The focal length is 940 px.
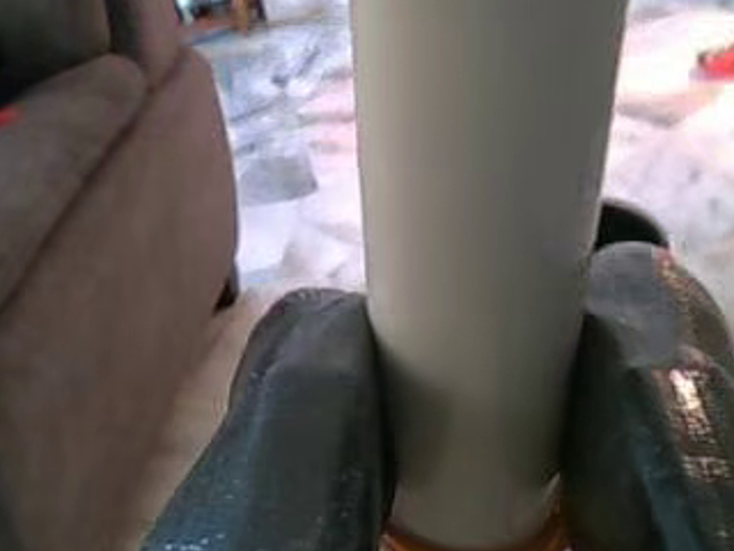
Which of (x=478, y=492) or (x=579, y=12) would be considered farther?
(x=478, y=492)

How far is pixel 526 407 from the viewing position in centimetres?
8.5

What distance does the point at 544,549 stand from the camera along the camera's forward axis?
0.325 ft

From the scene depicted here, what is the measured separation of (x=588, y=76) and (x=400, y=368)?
3.1 cm

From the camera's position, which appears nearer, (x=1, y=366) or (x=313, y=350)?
(x=313, y=350)

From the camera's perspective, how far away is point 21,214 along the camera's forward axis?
36.29 inches

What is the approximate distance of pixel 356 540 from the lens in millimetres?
65

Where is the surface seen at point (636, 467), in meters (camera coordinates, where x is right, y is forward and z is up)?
(0.020, 0.067, -0.014)

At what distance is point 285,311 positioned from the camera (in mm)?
93

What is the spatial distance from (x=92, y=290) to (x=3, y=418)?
189mm

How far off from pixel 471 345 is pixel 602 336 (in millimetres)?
13

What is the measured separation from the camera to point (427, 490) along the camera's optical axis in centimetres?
9.3

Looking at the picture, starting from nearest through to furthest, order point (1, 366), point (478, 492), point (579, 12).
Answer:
1. point (579, 12)
2. point (478, 492)
3. point (1, 366)

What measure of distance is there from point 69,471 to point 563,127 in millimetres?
971

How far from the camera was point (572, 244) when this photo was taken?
0.078 m

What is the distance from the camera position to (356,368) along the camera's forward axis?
0.082m

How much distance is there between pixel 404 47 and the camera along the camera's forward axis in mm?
68

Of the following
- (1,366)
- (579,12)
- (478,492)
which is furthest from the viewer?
(1,366)

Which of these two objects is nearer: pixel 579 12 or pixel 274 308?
pixel 579 12

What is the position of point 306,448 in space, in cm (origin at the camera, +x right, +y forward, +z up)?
(-0.5, 7.0, -1.3)

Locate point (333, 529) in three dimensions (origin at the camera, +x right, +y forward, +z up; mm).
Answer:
(-2, 64, -17)

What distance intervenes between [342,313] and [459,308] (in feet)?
0.050

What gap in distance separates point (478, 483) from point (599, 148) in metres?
0.036
